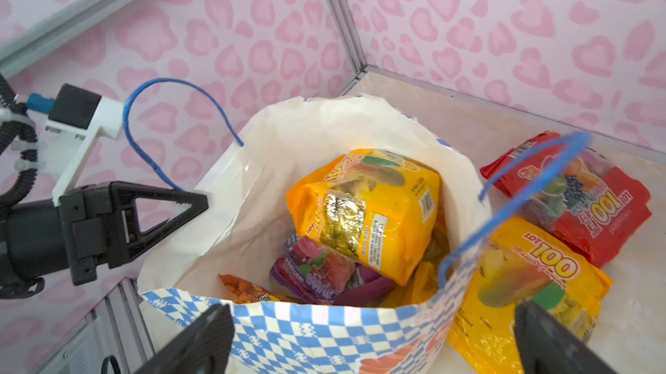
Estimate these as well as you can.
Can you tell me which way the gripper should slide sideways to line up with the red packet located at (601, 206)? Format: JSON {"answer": "right"}
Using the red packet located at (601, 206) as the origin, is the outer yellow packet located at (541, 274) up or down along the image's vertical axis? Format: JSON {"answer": "down"}
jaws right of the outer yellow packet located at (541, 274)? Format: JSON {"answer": false}
